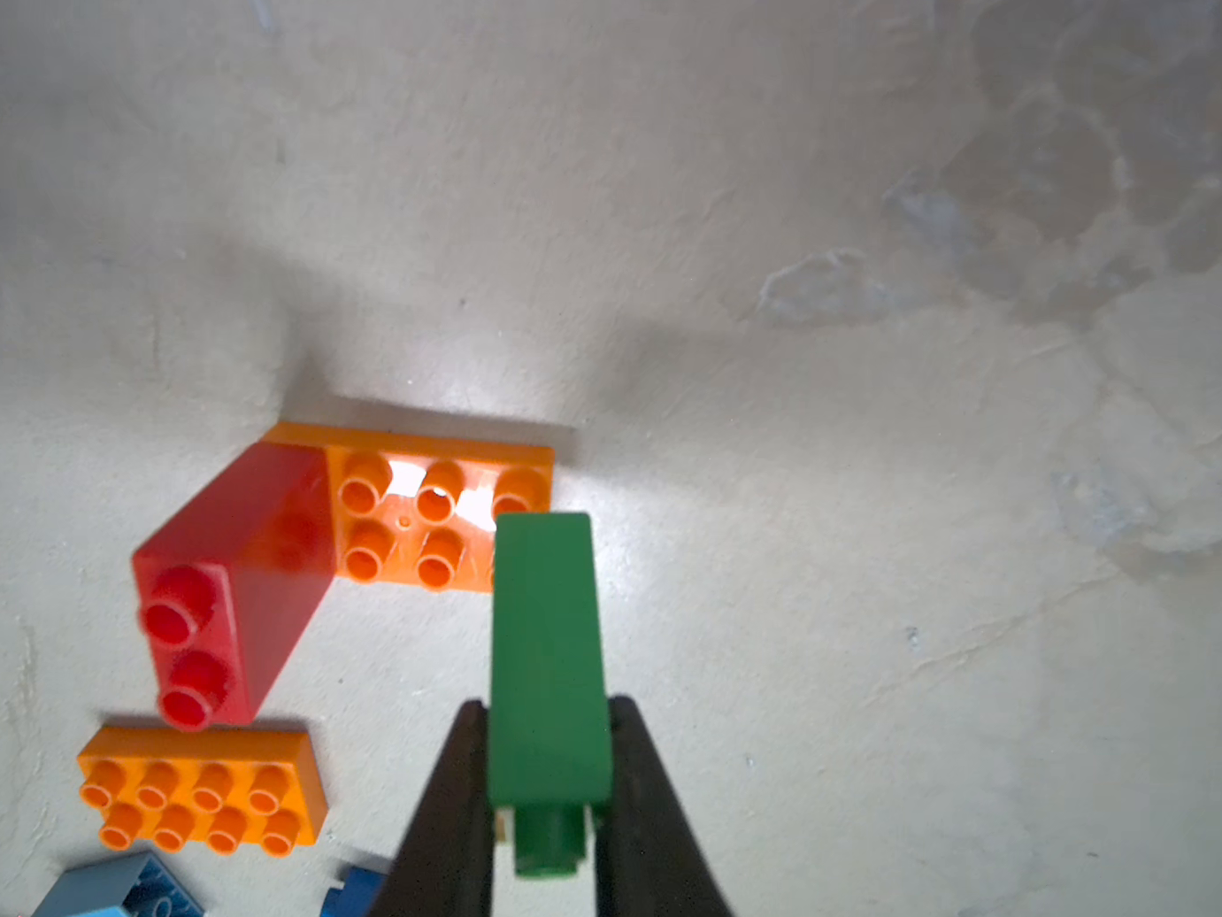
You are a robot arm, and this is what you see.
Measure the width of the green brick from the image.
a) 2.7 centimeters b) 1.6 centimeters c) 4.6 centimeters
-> b
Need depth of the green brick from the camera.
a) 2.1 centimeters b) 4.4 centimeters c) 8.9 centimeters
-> c
